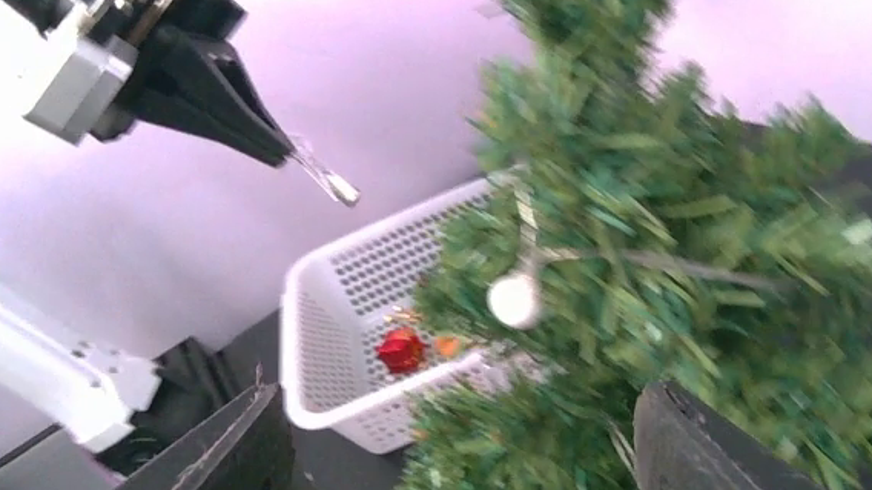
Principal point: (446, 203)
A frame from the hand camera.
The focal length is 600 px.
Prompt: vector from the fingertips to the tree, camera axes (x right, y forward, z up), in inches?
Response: (3.4, 3.5, 0.4)

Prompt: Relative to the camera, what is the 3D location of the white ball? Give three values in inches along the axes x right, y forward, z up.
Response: (0.8, 7.1, -1.1)

